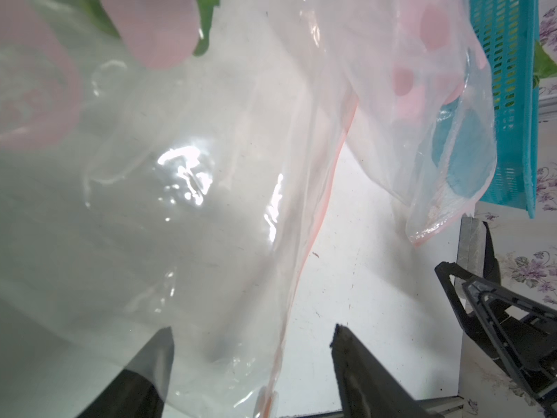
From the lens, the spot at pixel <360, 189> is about 25 cm away.
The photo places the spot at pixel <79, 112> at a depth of 9 cm.
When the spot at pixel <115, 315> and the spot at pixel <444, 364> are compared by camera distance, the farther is the spot at pixel <444, 364>.
